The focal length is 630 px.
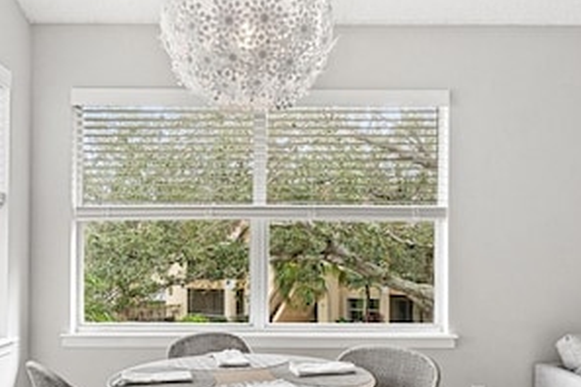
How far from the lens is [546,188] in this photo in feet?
11.3

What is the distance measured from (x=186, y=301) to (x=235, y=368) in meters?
1.22

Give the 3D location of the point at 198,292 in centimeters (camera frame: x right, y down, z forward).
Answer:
(-51, 55, 345)

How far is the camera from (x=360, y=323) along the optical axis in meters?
3.45

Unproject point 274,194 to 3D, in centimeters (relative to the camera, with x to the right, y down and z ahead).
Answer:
(-9, 1, 346)

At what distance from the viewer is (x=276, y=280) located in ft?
11.4

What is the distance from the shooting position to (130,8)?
10.9 ft

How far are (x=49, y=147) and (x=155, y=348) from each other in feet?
4.01

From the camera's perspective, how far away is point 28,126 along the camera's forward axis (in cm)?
337

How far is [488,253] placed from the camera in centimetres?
341

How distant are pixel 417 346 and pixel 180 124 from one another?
1.75 metres

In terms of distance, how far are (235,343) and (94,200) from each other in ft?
3.92

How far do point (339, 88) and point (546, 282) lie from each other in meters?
1.53

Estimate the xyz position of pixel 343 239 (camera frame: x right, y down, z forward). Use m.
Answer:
(0.29, 0.26, 3.47)

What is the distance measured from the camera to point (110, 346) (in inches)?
128

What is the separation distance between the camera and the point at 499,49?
11.5 ft

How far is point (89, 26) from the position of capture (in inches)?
137

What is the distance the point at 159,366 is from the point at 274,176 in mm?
1436
